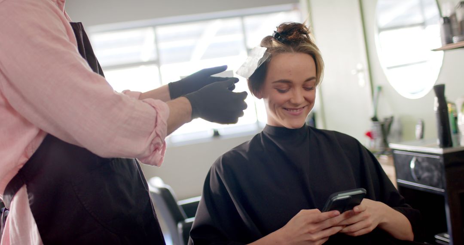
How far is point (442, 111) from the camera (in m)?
2.158
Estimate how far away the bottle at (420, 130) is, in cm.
287.7
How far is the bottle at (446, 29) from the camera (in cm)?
233.6
